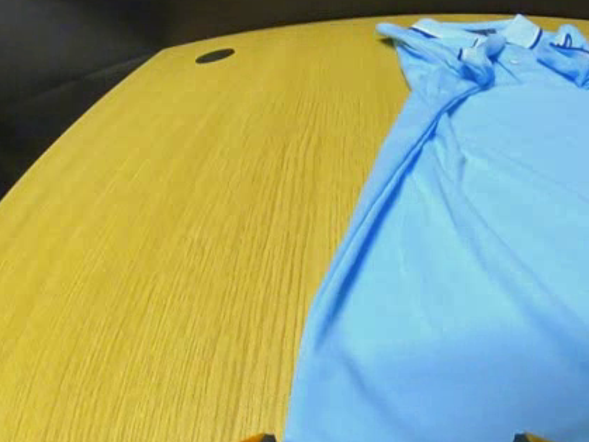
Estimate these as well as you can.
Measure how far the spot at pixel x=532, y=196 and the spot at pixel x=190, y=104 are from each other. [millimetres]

337 millimetres

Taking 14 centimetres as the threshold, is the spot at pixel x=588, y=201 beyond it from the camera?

yep

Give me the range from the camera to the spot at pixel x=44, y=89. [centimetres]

67.7 centimetres

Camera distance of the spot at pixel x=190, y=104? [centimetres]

43.1 centimetres

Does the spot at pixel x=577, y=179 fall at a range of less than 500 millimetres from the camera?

yep

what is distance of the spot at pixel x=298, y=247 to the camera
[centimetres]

23.1 centimetres

